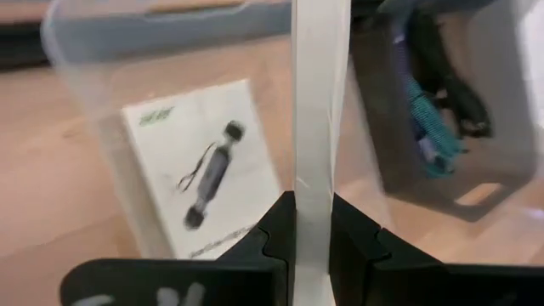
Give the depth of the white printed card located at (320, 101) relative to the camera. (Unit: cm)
The camera is 7.8 cm from the white printed card located at (320, 101).

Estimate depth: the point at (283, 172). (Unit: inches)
Roughly 9.2 in from the viewpoint.

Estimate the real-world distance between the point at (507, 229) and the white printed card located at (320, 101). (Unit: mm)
Around 479 mm, point to point.

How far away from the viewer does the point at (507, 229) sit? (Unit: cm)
40.2 cm or so.

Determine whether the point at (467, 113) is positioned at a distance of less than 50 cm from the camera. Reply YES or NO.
YES.

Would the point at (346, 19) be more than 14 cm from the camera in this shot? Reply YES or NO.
NO.

